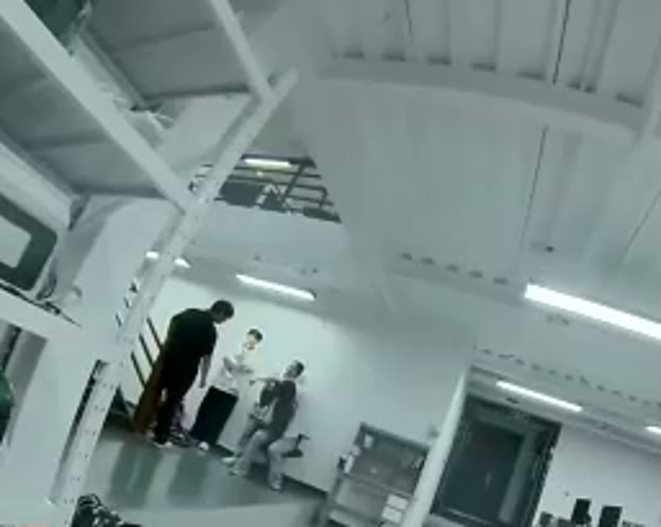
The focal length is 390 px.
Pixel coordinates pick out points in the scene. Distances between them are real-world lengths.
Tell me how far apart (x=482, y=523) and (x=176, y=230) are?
469.6 centimetres

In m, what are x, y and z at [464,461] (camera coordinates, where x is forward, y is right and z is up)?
(4.170, 1.631, -2.415)

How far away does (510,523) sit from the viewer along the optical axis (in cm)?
358.8

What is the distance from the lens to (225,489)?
2.937 m

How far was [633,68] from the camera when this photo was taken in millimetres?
1453

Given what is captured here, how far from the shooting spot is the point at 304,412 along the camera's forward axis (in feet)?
14.646

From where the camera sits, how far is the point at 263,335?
203.28 inches

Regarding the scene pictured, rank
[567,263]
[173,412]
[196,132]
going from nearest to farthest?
1. [196,132]
2. [567,263]
3. [173,412]

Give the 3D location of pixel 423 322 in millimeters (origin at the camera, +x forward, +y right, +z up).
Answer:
(4627, 1114, -689)

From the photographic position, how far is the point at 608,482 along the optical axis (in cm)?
330.6

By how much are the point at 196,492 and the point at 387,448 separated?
7.318ft

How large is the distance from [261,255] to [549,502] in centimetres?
489.5

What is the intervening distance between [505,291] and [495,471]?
7.873ft

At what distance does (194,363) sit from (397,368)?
7.552 feet

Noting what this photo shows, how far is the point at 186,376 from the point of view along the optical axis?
407.3cm

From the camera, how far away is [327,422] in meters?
4.321

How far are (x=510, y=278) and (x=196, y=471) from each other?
338.4 cm

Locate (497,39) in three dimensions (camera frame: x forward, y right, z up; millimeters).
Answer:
(1752, 724, 1114)

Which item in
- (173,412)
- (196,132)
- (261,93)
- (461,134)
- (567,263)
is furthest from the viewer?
(173,412)

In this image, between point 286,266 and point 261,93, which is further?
point 286,266

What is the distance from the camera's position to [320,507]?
373.1 centimetres

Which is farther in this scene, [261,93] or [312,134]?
[312,134]

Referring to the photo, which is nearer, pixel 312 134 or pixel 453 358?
pixel 312 134
